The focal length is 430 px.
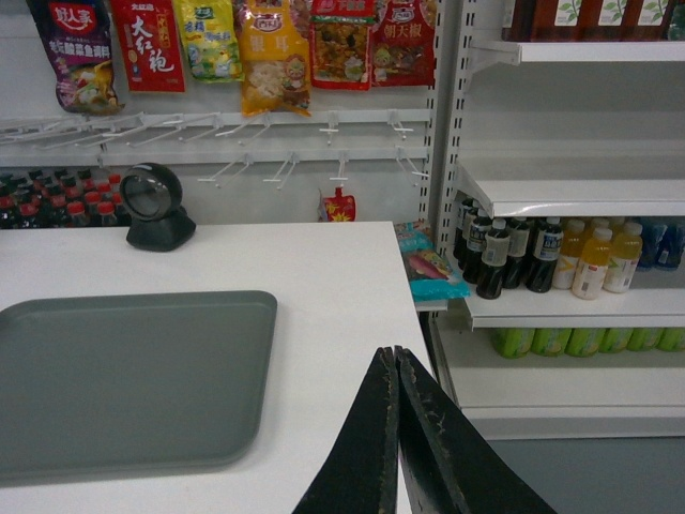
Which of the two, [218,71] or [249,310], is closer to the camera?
[249,310]

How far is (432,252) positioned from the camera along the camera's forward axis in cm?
110.4

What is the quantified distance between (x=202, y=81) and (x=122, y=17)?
0.669ft

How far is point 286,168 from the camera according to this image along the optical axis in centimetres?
116.9

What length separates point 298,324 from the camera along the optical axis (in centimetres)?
52.9

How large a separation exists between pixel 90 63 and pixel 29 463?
0.932 m

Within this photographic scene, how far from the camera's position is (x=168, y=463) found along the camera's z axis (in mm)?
357

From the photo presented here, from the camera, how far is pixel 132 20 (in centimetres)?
95.3

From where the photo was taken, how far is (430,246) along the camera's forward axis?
113.5 cm

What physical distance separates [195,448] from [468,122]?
1.026 metres

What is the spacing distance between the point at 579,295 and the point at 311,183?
2.471ft

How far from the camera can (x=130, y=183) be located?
0.669m

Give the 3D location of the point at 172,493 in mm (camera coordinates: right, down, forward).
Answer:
(-144, 183, 344)

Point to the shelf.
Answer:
(574, 195)

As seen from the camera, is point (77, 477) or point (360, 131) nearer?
point (77, 477)

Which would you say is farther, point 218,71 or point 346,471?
point 218,71

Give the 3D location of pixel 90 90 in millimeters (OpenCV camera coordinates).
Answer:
(-610, -411, 1001)

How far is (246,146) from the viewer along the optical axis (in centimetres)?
113.2
